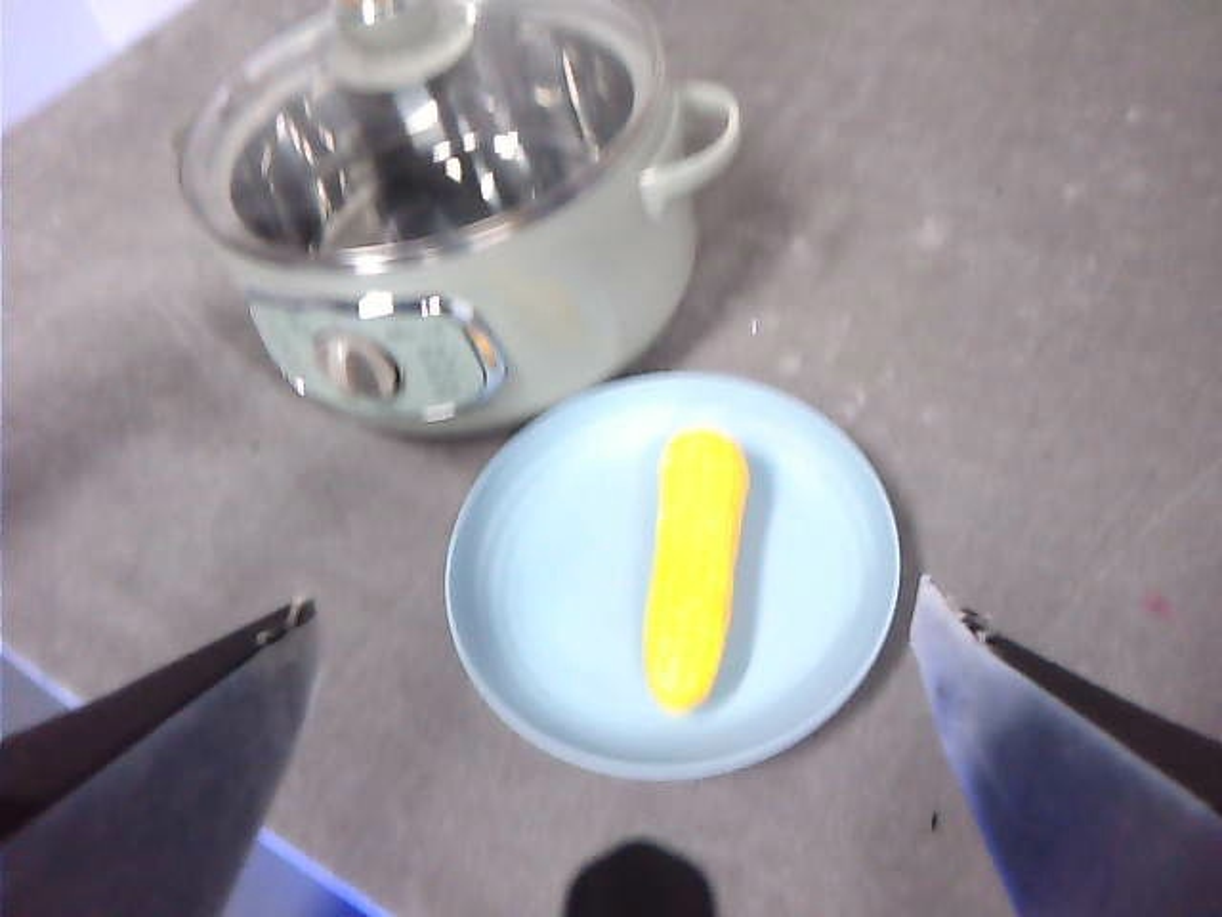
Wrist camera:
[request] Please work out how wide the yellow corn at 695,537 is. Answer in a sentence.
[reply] From the image, the width of the yellow corn at 695,537 is estimated at 3.5 cm.
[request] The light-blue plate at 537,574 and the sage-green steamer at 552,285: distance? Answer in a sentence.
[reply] A string stretched from the light-blue plate at 537,574 to the sage-green steamer at 552,285 would measure 13.3 cm.
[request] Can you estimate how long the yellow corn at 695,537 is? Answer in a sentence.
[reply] Taking its longest dimension, the yellow corn at 695,537 measures about 12.8 cm.
